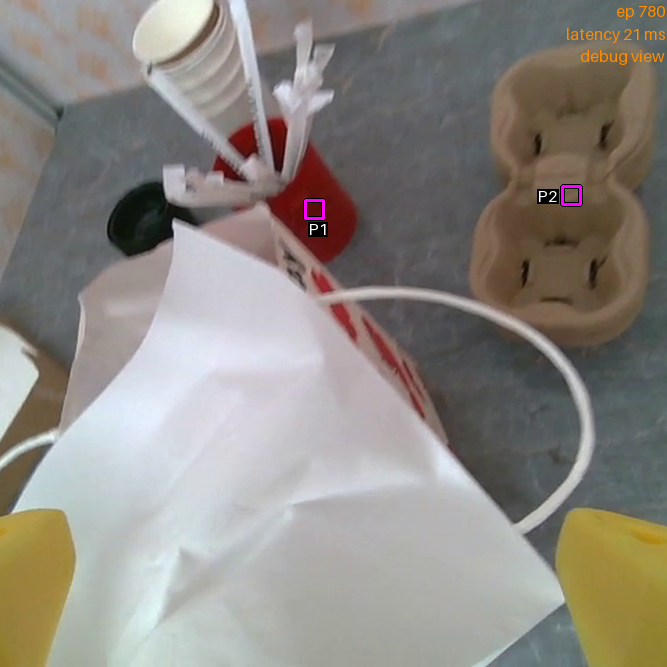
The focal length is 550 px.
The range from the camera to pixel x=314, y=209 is 472 millimeters.
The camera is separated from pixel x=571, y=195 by 359 millimeters.
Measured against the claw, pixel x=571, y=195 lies right.
